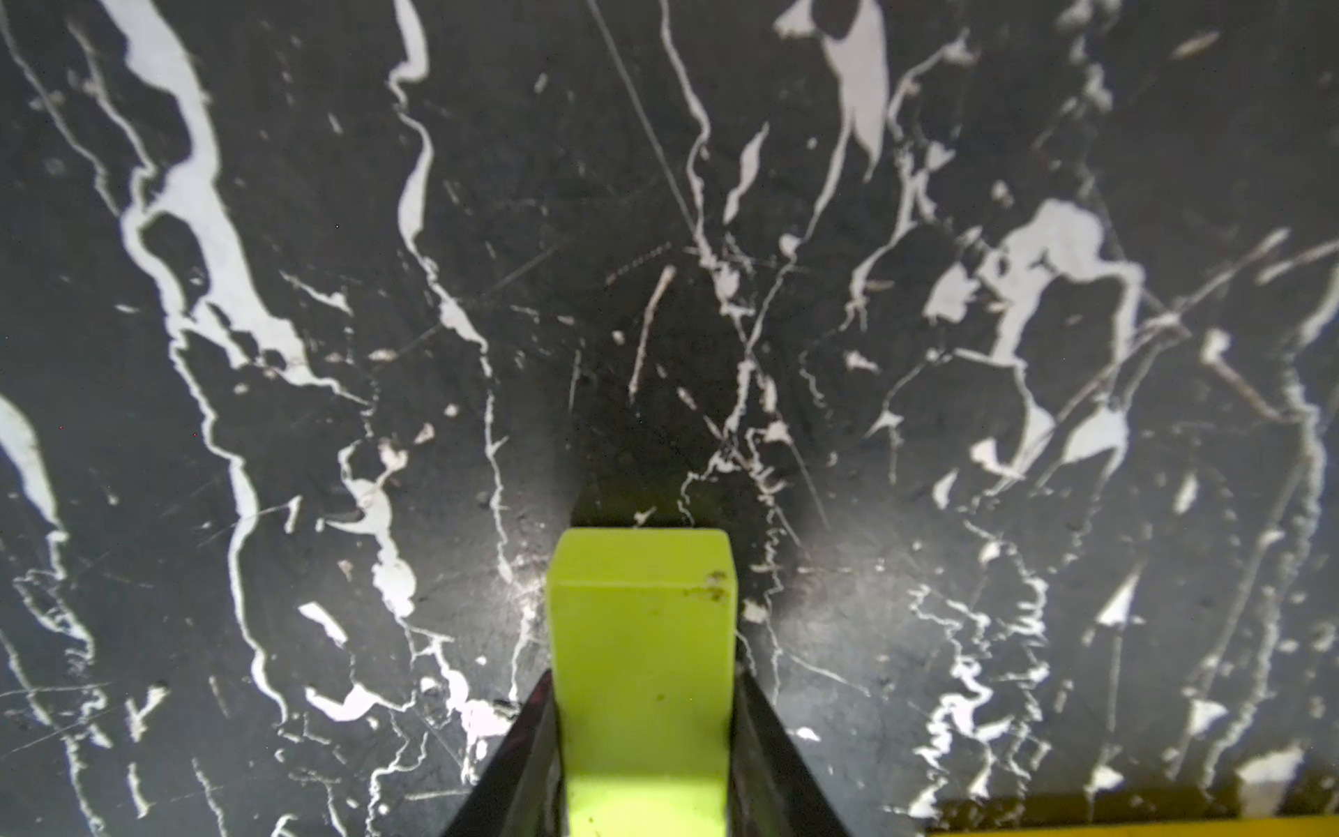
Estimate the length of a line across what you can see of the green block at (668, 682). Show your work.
Real span: about 2.8 cm
Edges: (554, 682), (732, 682)
Apparent span = 732 - 554 = 178 px
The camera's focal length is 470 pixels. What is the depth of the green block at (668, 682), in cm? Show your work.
Depth = focal length * real span / apparent span = 470 * 2.8 / 178 = 7.4 cm
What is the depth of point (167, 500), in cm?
9.1
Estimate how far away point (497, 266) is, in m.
0.075
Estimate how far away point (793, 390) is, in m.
0.078
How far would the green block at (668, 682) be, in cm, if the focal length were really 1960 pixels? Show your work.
Depth = focal length * real span / apparent span = 1960 * 2.8 / 178 = 30.8 cm
